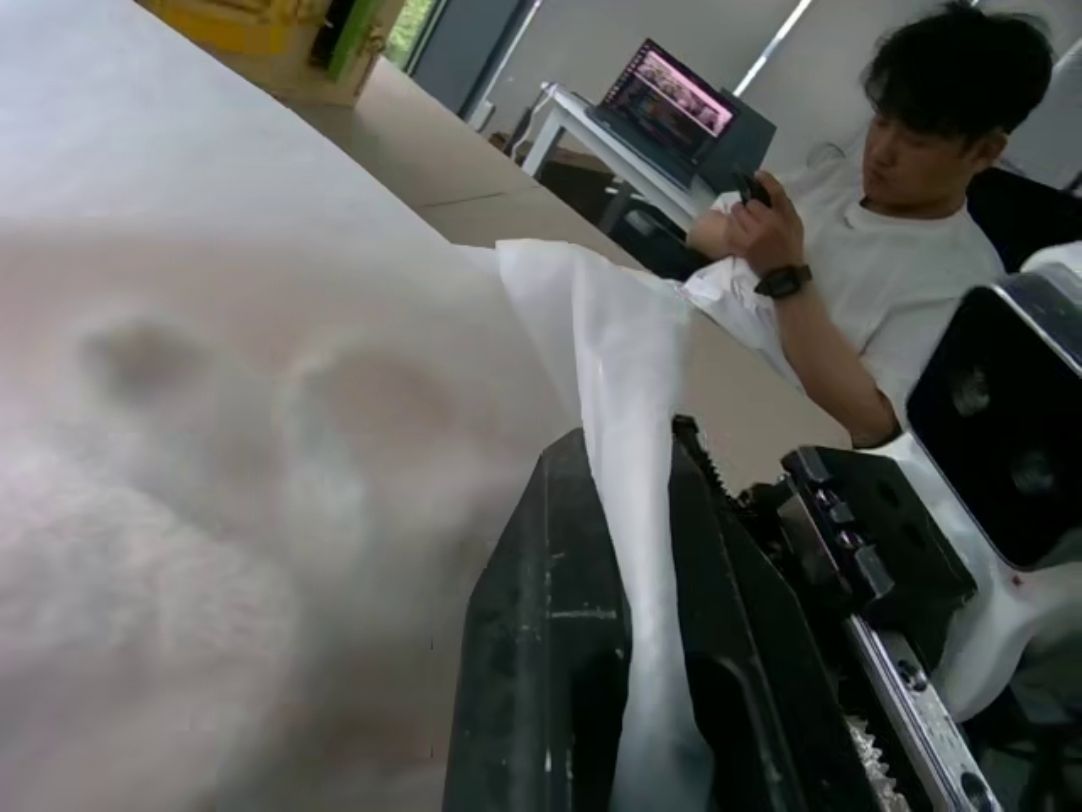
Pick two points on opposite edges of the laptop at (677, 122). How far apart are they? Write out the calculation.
Physical size ≈ 24.3 cm
Endpoints: (621, 78), (711, 149)
Size in pixels = √((711 - 621)² + (149 - 78)²) = 115 px
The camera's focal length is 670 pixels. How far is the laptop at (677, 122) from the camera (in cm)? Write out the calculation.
Depth = focal length × physical size / size in pixels = 670 × 24.3 / 115 = 141.6 cm
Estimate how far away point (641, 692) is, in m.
0.058
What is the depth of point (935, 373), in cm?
11.9
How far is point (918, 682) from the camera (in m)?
0.105
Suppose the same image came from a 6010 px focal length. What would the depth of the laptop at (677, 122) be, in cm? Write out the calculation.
Depth = focal length × physical size / size in pixels = 6010 × 24.3 / 115 = 1269.9 cm
